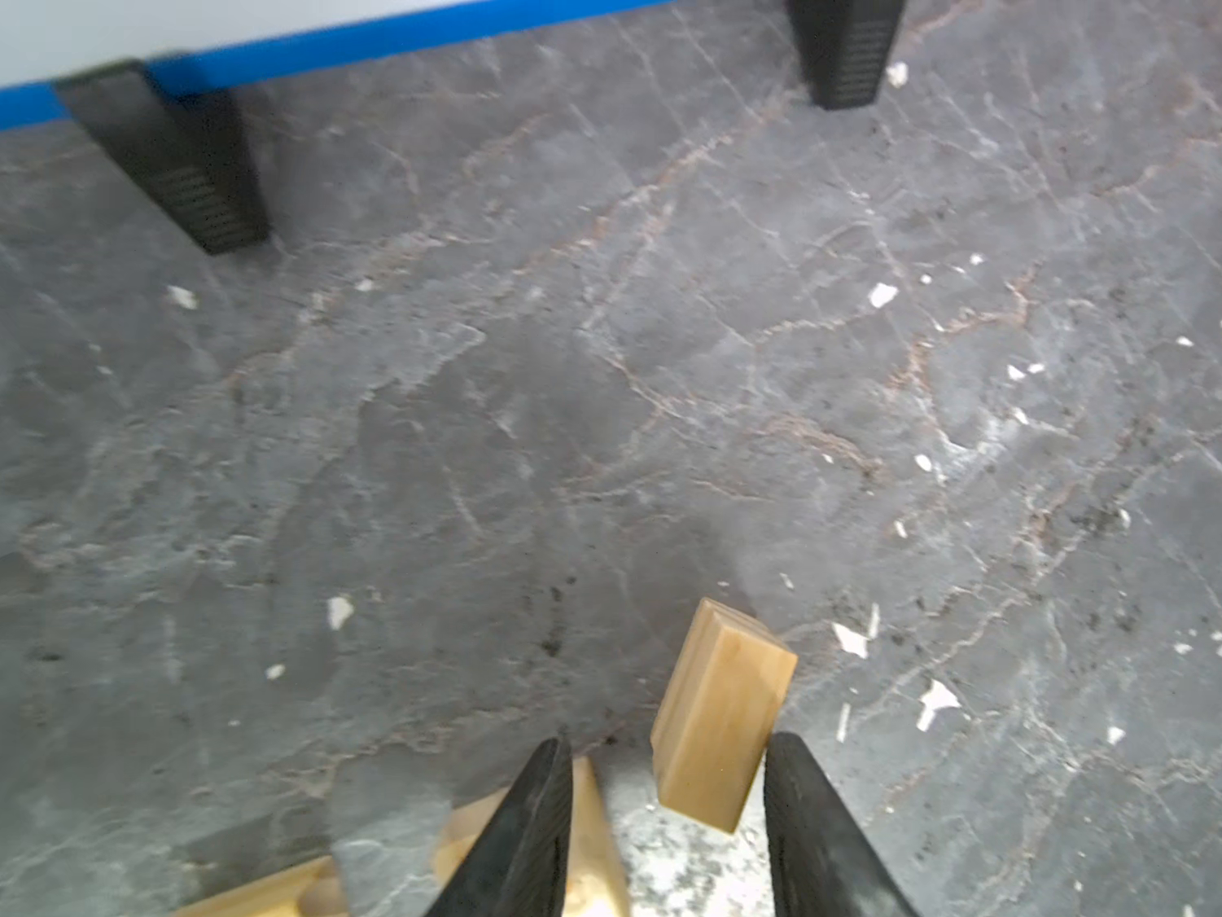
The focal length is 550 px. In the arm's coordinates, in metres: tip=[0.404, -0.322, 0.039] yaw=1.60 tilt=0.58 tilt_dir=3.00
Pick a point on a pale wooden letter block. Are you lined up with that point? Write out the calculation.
Pale wooden letter block: pixel (722, 719)
Where the gripper would land: (669, 775)
Gap right in the image ≈ 0.008 m
Gap up in the image ≈ 0.010 m
Image right, in the arm's axes = (cos(yaw), sin(yaw)) = (cos(1.60), sin(1.60)) = (-0.029, 1.000)
Image up, in the arm's axes = (-sin(yaw), cos(yaw)) = (-1.000, -0.029)
Move = gap right * image right + gap up * image up = 0.008 * (-0.029, 1.000) + 0.010 * (-1.000, -0.029) = (-0.010, 0.008) m
Goal = tip + move = (0.404, -0.322) + (-0.010, 0.008) = (0.394, -0.314) m
Length of the move = sqrt((-0.010)^2 + 0.008^2) = 0.013 m
Lined up (within 0.02 m)? 0.013 < 0.02, so yes
